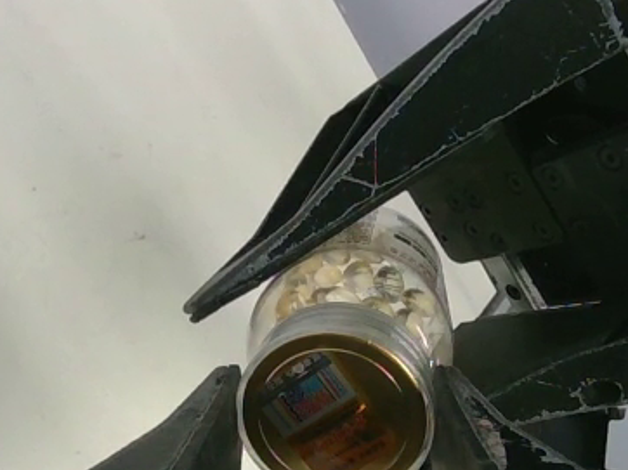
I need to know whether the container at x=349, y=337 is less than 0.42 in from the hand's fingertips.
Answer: No
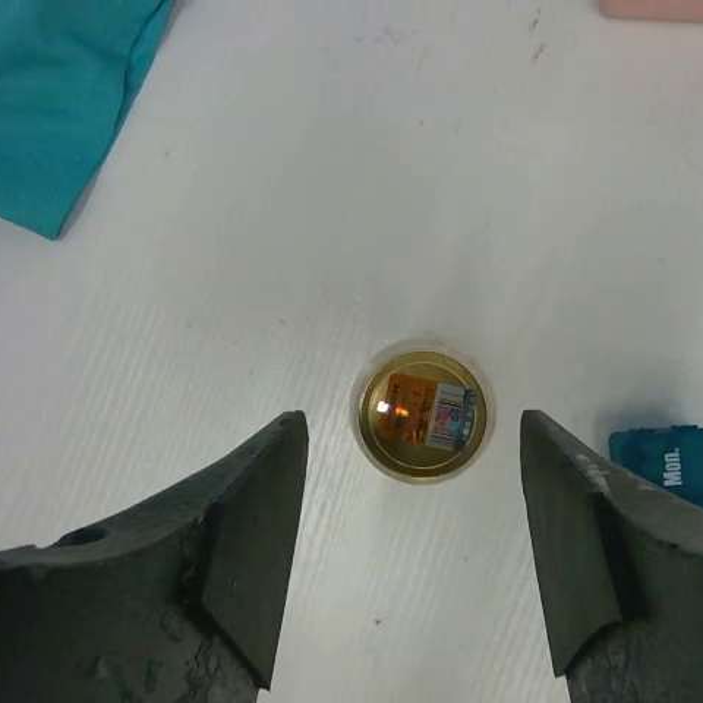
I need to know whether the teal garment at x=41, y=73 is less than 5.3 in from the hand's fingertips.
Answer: No
